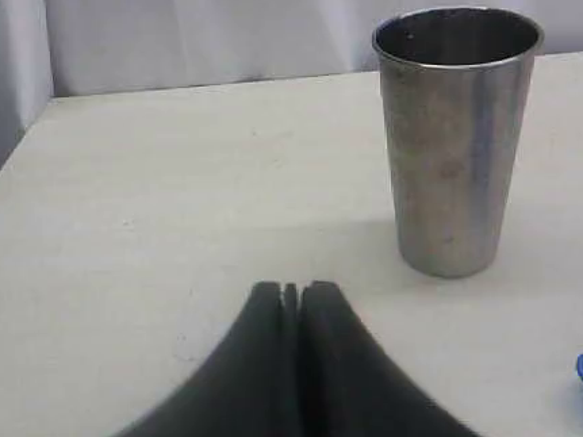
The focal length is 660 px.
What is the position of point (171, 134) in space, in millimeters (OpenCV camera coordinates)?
(-110, -77, 610)

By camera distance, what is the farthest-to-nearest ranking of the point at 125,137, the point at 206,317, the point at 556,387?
the point at 125,137 > the point at 206,317 > the point at 556,387

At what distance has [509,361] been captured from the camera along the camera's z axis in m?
0.349

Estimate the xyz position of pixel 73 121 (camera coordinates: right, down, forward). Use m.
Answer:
(-0.215, -0.096, 0.660)

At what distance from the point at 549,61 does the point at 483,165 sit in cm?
34.6

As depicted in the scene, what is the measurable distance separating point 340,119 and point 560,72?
21.5cm

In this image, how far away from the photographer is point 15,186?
566 mm

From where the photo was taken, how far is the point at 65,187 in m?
0.554

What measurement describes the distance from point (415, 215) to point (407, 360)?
0.274 ft

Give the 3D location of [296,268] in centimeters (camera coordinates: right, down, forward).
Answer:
(0.4, 3.2, 43.2)

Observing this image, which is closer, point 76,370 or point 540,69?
point 76,370

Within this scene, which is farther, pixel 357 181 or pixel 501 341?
pixel 357 181

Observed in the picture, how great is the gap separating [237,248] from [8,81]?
1.133 feet

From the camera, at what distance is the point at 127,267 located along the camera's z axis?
1.492 ft

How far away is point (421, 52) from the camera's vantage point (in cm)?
39.2

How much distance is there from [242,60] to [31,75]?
20.8cm

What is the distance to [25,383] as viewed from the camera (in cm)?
38.0

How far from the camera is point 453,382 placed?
13.51 inches

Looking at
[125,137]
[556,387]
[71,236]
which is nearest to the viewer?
[556,387]

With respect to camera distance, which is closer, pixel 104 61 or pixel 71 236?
pixel 71 236

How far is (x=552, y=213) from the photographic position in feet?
1.465

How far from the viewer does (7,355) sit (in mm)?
401

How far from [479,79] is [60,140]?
1.440 ft
